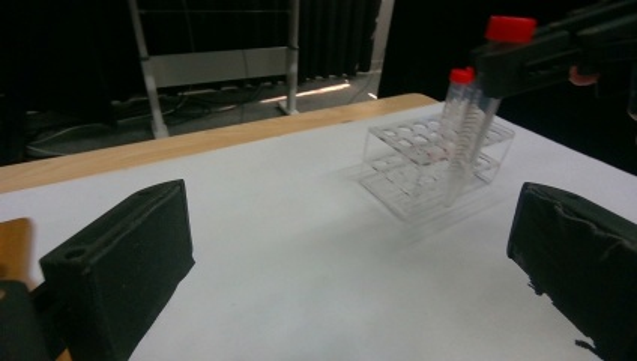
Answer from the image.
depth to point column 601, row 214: 0.067m
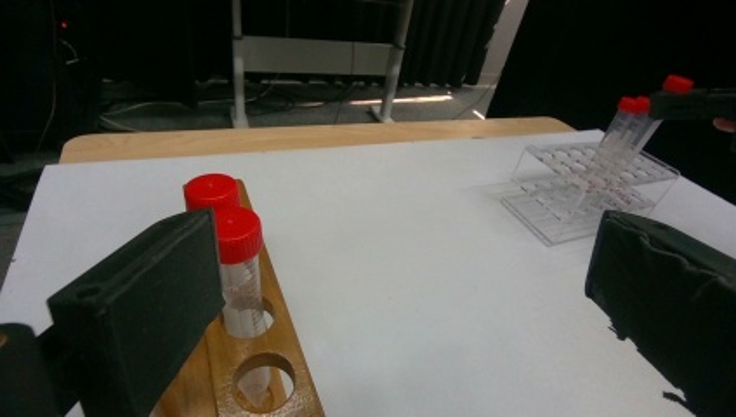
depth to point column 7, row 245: 1.011m
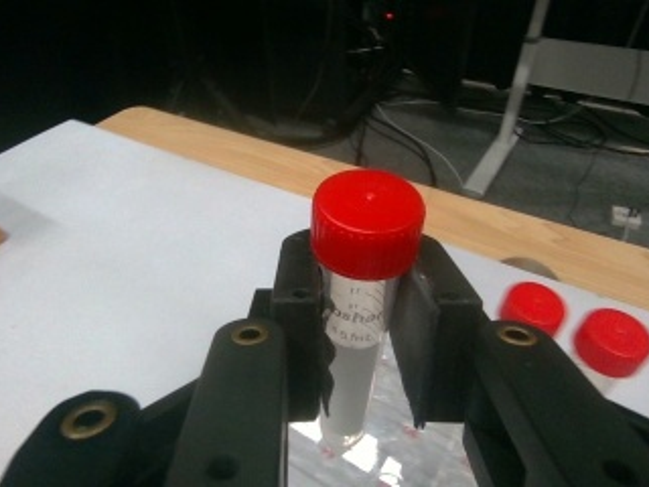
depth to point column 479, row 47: 1.897m
